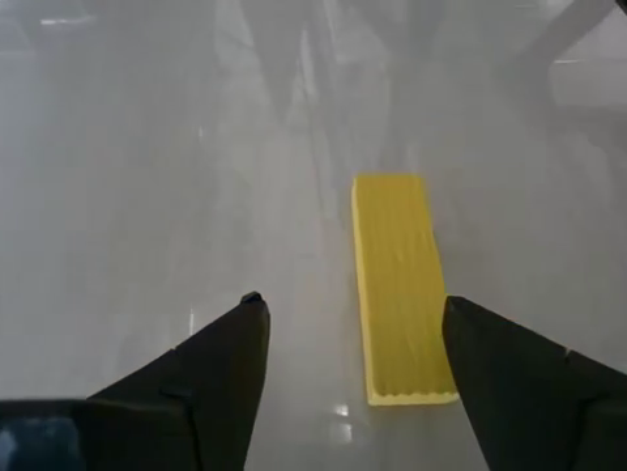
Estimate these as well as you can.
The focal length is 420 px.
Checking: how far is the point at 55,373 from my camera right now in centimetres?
13.0 centimeters
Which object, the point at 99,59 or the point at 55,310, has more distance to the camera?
The point at 99,59
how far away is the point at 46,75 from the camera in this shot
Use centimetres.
19.7 centimeters
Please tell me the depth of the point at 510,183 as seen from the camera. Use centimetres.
17.1 centimeters
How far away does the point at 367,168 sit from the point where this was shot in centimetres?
17.7 centimeters
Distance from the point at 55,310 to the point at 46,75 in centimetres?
12.0 centimeters
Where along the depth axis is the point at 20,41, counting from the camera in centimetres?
20.8 centimeters
